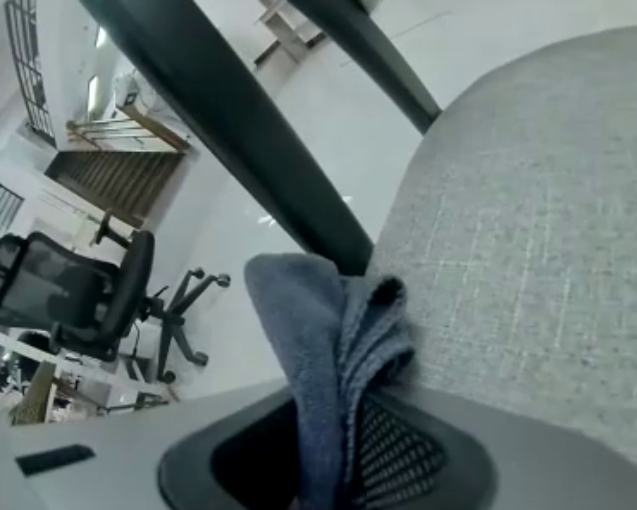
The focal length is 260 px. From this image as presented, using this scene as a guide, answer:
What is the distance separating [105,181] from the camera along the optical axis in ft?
12.330

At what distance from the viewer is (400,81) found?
17.8 cm

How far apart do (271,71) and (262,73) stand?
0.126 metres

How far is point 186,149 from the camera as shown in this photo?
3.646 m

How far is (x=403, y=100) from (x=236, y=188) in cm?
186.2

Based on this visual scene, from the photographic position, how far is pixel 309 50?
108.98 inches

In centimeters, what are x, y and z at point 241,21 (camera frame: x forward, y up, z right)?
(266.1, 308.0, -105.6)

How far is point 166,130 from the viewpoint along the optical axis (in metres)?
3.424

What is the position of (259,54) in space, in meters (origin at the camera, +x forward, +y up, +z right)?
(3.116, 2.871, -0.885)

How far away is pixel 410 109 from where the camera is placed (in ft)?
0.660

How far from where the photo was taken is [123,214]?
335.0 centimetres

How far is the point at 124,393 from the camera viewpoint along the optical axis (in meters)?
1.154

